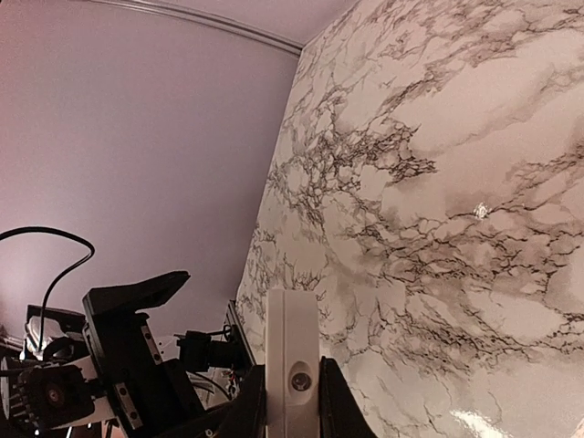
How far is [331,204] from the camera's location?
0.420 meters

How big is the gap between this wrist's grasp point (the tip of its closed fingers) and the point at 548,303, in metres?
0.155

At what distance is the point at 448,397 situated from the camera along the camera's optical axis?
0.178 meters

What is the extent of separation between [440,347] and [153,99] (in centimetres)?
78.6

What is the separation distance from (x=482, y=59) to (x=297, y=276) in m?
0.379

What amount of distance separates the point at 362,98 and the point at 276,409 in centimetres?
40.1

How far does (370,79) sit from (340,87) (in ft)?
0.299

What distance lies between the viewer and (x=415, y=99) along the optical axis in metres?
0.290

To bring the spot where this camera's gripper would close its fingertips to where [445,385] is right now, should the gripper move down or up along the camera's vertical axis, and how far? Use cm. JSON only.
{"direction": "down", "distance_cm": 7.1}

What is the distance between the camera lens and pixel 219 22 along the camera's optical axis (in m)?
0.712

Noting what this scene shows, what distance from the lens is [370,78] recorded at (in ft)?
1.273

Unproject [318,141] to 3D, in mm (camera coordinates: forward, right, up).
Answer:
(513, 55, 125)

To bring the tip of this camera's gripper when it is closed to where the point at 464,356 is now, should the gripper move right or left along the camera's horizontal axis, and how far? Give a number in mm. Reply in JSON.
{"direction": "right", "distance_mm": 122}

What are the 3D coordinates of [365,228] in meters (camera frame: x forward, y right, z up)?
(0.335, 0.088, -0.013)

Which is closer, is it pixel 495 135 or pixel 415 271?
pixel 495 135

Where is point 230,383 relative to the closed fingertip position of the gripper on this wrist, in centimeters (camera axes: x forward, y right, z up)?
(56.4, -12.9, -33.9)

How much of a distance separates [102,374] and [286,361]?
0.604 ft

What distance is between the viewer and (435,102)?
261 millimetres

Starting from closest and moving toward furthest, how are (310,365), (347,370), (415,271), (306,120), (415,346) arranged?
1. (310,365)
2. (415,346)
3. (415,271)
4. (347,370)
5. (306,120)

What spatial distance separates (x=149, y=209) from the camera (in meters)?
0.750

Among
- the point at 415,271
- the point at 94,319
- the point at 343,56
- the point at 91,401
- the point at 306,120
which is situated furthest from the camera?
the point at 306,120

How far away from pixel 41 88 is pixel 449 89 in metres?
0.903

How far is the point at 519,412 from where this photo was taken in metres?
0.125

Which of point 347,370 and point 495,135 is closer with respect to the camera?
point 495,135

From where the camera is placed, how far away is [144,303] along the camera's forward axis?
0.697ft

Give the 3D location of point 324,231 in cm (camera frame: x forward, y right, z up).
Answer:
(42.6, 5.4, -2.0)
